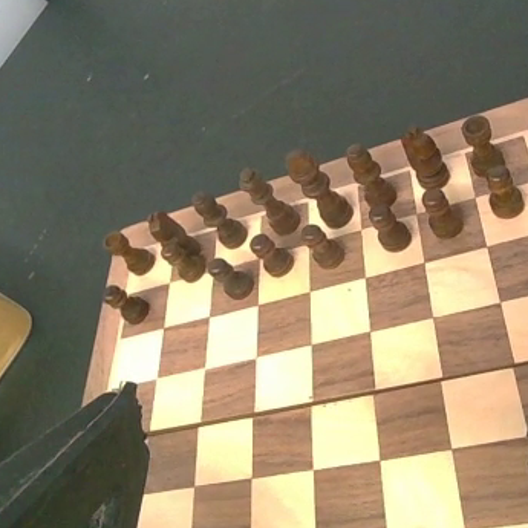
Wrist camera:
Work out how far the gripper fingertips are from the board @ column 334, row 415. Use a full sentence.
The board @ column 334, row 415 is located 18.0 cm from the end effector's fingertips.
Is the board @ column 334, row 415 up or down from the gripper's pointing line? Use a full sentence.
To aim directly at the board @ column 334, row 415, the end effector must shift, in its own frame, down.
